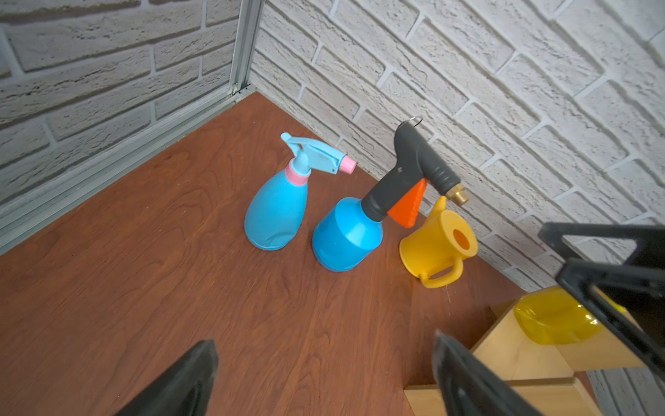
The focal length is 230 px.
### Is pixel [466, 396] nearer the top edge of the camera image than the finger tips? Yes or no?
No.

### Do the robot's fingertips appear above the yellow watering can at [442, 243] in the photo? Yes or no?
No.

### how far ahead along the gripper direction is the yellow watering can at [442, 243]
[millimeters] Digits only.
303

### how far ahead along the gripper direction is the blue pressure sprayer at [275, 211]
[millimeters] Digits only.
220

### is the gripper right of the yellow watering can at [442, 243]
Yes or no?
No.

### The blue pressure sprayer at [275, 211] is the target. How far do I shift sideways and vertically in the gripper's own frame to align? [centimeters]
6.9 left, 5.1 down

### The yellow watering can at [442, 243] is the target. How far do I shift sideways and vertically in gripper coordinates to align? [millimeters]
215 right, 154 down

